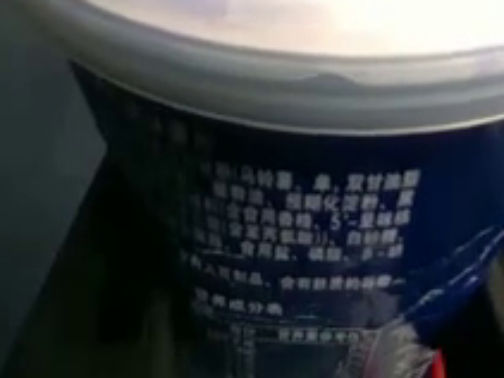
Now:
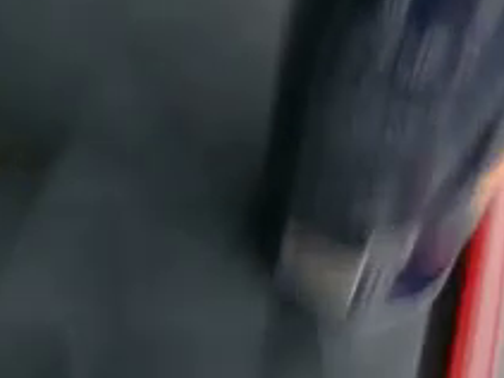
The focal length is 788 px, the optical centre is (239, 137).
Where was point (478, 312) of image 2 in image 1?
out of view
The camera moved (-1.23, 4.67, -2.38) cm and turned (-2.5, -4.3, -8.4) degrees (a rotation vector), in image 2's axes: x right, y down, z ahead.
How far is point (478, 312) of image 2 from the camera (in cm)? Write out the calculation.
Same point in image 1: out of view, so can't triangulate
Estimated depth ≈ 24.6 cm
